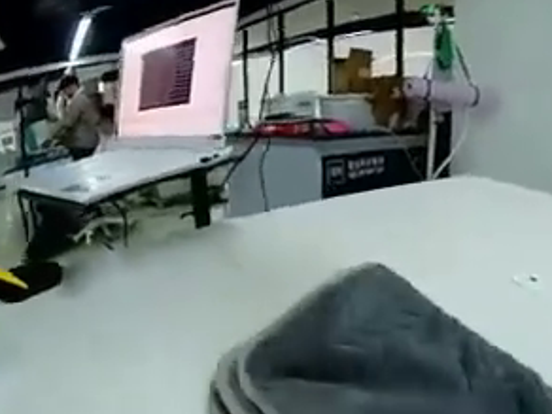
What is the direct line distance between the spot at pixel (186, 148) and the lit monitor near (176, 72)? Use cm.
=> Roughly 14.9 centimetres in a straight line.
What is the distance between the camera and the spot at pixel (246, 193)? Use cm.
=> It's roughly 285.5 centimetres from the lens.
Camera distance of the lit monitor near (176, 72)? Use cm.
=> Depth: 65.7 centimetres.
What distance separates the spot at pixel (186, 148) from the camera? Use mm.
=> I'd say 625 millimetres.
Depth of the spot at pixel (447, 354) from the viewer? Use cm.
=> 24.0 centimetres.
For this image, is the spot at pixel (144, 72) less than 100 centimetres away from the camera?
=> Yes
